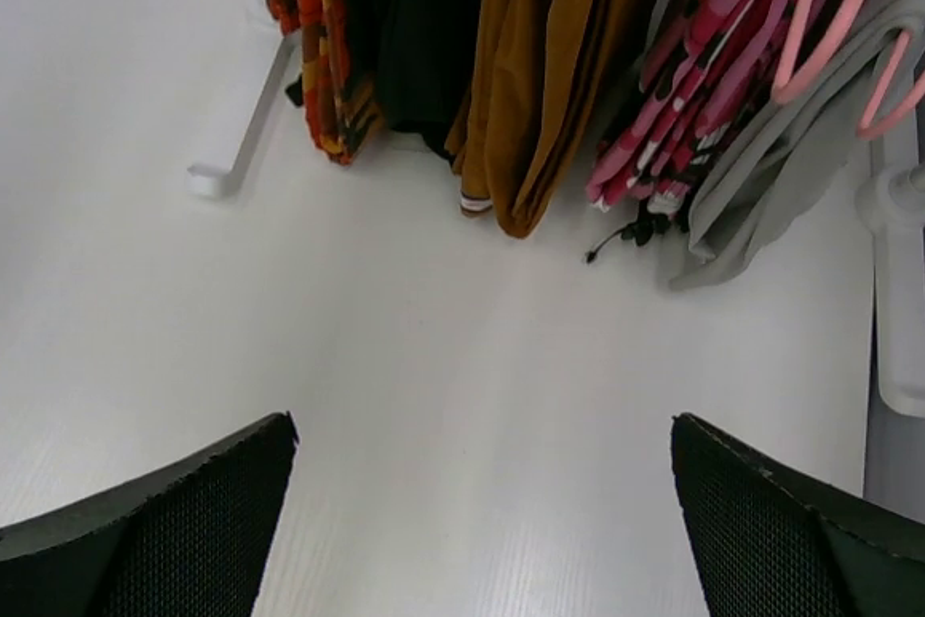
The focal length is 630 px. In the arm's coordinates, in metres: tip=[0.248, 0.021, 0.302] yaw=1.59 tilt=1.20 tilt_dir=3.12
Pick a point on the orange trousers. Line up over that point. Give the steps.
Orange trousers: at (566, 11)
Spot straight below the gripper: (437, 506)
Error right in the picture ≈ 0.036 m
Error up in the picture ≈ 0.167 m
Picture right, in the arm's axes = (cos(yaw), sin(yaw)) = (cos(1.59), sin(1.59)) = (-0.019, 1.000)
Picture up, in the arm's axes = (-sin(yaw), cos(yaw)) = (-1.000, -0.019)
Move = error right × picture right + error up × picture up = 0.036 × (-0.019, 1.000) + 0.167 × (-1.000, -0.019) = (-0.168, 0.033) m
New position = tip + move = (0.248, 0.021) + (-0.168, 0.033) = (0.080, 0.054) m
Distance to move = √((-0.168)² + 0.033²) = 0.171 m
Lined up before moving (within 0.02 m)? 0.171 ≥ 0.02, so no
